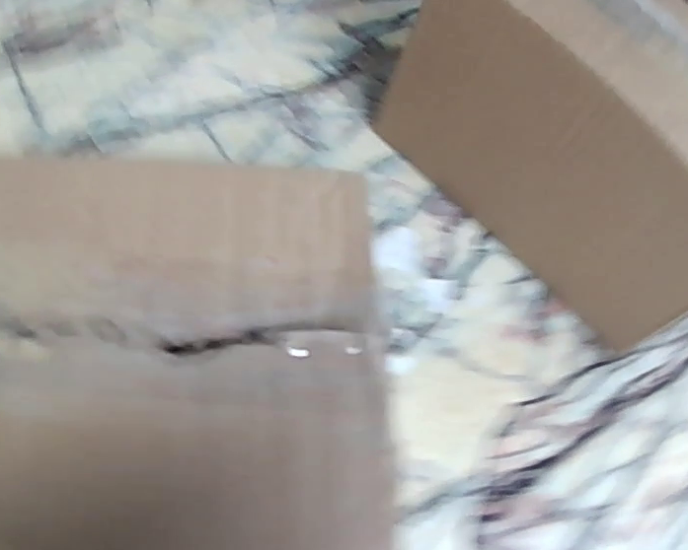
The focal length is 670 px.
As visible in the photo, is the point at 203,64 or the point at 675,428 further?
the point at 203,64

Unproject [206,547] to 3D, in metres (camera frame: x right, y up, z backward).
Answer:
(-0.035, -0.071, -0.158)

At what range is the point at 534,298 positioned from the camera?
0.419 meters

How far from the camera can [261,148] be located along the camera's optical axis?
1.390 ft

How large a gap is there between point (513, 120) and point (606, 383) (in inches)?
7.13

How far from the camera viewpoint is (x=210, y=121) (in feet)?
1.393

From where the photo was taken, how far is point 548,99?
32.2cm

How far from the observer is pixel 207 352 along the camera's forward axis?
0.592 ft

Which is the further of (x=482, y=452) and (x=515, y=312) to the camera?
(x=515, y=312)

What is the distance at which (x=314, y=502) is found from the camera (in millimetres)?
168

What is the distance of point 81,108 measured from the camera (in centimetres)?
40.9

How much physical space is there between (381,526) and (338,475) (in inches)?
0.73

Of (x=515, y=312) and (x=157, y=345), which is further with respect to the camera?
(x=515, y=312)

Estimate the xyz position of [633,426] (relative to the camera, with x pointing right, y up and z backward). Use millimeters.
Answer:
(190, -98, -392)

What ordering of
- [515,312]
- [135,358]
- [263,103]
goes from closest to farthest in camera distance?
[135,358], [515,312], [263,103]

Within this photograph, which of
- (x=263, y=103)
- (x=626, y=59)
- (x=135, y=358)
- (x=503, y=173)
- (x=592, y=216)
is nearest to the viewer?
(x=135, y=358)

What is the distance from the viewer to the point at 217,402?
0.175 meters

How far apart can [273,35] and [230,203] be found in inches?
12.38

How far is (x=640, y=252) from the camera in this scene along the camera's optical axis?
33.9 centimetres

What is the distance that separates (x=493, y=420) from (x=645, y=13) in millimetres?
250

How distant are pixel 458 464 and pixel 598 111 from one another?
0.205 m

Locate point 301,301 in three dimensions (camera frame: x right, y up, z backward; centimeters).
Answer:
(-1.2, -0.8, -19.3)

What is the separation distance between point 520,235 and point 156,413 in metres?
0.294
